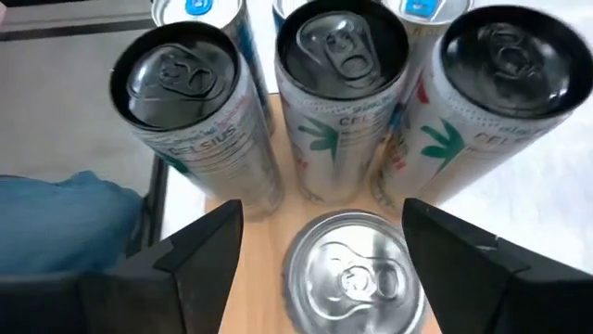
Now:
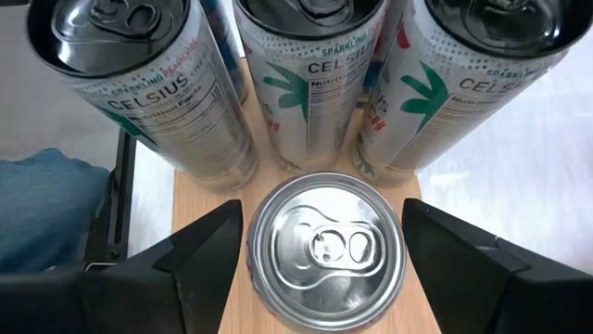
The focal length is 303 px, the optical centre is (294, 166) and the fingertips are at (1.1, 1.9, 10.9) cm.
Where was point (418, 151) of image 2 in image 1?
[437, 189]
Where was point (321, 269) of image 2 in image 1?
[351, 301]
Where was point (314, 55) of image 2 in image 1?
[346, 112]
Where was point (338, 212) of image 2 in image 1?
[367, 249]
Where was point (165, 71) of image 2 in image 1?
[218, 124]
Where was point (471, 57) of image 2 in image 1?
[484, 117]
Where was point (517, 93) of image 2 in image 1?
[528, 145]
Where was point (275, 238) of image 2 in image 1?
[309, 271]
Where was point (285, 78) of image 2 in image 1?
[318, 128]
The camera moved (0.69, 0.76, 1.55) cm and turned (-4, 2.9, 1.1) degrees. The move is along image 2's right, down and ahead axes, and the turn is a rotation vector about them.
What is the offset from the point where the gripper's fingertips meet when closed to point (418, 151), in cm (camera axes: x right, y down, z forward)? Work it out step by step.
Same point in image 1: (437, 189)
Lens distortion: small
Without the rotation = (437, 189) rotated by (4, -2.9, -1.1) degrees = (419, 165)
Parallax in y = 165 − 151 = 14 px
Pixels from centre = 165 − 166 = -1 px
Depth = (focal length × move down − pixels from centre × move ahead) / parallax = (303 × 0.76 − (-1) × 1.55) / 14 = (230.28 − (-1.55)) / 14 = 231.83 / 14 = 16.6 cm
Right of the camera = (x − centre x) × depth / focal length = (418 − 294) × 16.6 / 303 = 6.8 cm
Down from the camera = (y − centre y) × depth / focal length = (151 − 166) × 16.6 / 303 = -0.8 cm
Offset = (right, down, depth) − fingertips = (6.8, -0.8, 16.6) − (1.1, 1.9, 10.9) = (5.7, -2.7, 5.7) cm
Between the fingers? no
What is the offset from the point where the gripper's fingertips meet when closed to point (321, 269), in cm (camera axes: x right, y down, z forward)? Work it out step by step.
Same point in image 1: (351, 301)
Lens distortion: small, but there's too little parallax to triangulate reliably
Depth by eye ≈ 11.0 cm
Right of the camera = (x − centre x) × depth / focal length = (321 − 294) × 11.0 / 303 = 1.0 cm
Down from the camera = (y − centre y) × depth / focal length = (269 − 166) × 11.0 / 303 = 3.7 cm
Offset = (right, down, depth) − fingertips = (1.0, 3.7, 11.0) − (1.1, 1.9, 10.9) = (-0.1, 1.8, 0.1) cm
Between the fingers? maybe
